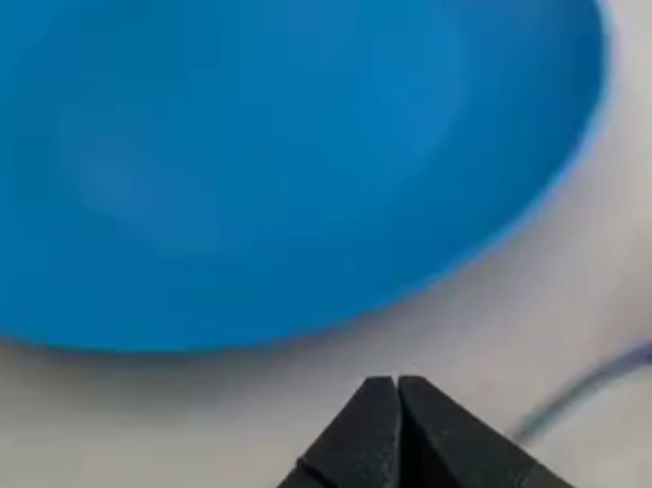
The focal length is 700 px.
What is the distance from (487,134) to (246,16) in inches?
4.36

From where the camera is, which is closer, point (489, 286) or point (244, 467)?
point (244, 467)

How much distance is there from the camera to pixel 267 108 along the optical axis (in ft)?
0.782

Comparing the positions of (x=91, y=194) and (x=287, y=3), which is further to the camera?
(x=287, y=3)

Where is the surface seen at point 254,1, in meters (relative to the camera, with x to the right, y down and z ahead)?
(-0.027, -0.094, 0.277)

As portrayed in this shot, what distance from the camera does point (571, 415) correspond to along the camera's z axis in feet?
0.532

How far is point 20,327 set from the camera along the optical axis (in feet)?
0.540

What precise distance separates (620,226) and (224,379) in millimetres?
118

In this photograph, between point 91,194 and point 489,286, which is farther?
point 91,194

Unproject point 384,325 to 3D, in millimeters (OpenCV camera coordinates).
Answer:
(15, 22, 182)

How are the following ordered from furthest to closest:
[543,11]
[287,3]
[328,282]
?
[287,3] → [543,11] → [328,282]

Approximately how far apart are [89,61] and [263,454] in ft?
0.552

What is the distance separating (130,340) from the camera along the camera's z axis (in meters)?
0.159

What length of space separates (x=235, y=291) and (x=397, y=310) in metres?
0.043

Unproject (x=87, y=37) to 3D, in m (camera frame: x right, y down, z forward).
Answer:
(-0.090, -0.078, 0.270)

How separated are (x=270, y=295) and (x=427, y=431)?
9.9cm

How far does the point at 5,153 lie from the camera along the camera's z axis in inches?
9.09

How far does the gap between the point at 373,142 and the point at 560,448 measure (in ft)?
0.362

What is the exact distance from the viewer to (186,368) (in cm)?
17.9

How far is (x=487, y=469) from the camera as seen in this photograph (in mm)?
71

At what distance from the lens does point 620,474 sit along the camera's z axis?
152 millimetres

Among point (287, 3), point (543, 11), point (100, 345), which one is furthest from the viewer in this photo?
point (287, 3)

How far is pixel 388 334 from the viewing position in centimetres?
18.1
